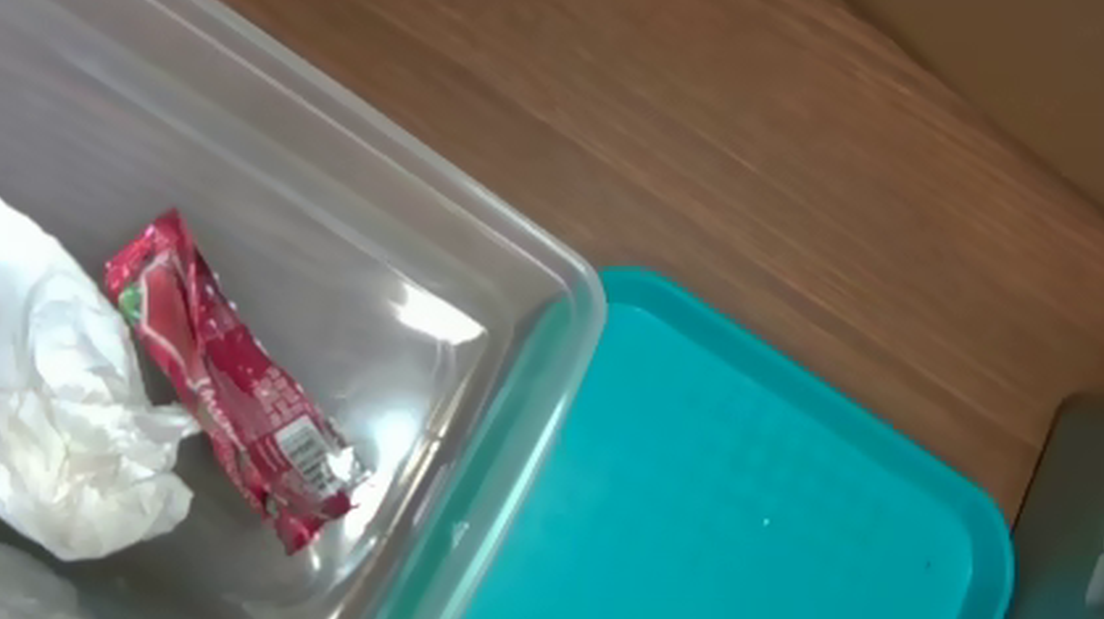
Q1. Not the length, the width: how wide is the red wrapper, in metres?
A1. About 0.035 m.

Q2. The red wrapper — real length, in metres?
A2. Looks like 0.130 m.

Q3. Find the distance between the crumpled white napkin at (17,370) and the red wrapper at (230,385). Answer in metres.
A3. Roughly 0.069 m in a straight line.

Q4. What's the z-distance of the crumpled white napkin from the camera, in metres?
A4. I'd estimate 0.292 m.

